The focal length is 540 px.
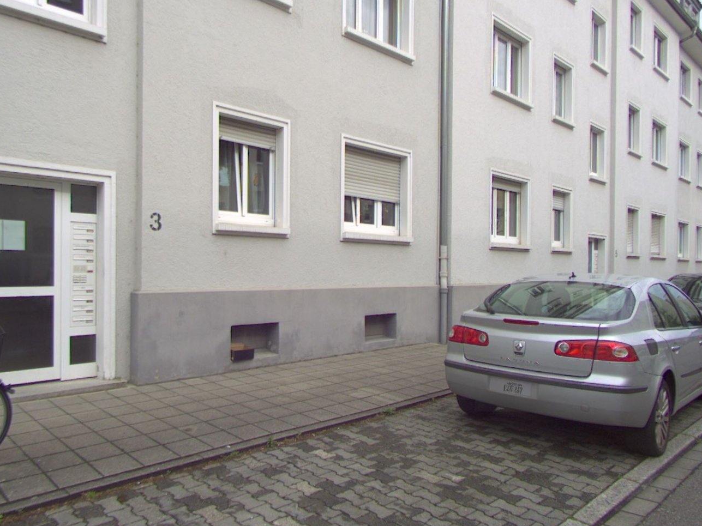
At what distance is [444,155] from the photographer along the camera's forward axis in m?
10.4

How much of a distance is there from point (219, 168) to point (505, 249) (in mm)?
6963

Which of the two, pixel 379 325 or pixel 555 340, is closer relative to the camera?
pixel 555 340

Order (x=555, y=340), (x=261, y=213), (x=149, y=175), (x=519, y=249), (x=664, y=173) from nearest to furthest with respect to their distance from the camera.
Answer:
1. (x=555, y=340)
2. (x=149, y=175)
3. (x=261, y=213)
4. (x=519, y=249)
5. (x=664, y=173)

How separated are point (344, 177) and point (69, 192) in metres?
4.19

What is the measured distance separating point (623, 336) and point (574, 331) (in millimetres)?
329

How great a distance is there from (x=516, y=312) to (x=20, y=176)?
502 cm

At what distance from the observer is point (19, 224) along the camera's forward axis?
5240mm

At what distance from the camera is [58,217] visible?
5.52 metres

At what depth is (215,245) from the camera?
670cm

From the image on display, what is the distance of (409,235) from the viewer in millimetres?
9640

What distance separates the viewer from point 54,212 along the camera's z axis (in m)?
5.46

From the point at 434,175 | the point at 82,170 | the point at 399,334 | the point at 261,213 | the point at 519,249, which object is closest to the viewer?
the point at 82,170

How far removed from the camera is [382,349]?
8.96m

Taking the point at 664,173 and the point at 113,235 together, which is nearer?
the point at 113,235

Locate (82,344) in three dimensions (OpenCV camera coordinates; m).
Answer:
(-2.99, 0.87, 5.68)

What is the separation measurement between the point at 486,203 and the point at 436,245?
1673 mm

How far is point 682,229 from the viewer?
2312 cm

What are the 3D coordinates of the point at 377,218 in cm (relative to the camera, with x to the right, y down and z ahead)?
(43, -73, 946)

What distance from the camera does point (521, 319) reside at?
477 cm

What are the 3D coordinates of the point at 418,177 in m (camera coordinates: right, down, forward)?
(1.17, -1.47, 10.00)

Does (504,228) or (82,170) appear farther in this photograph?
(504,228)

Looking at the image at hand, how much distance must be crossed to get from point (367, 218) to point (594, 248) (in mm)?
9140
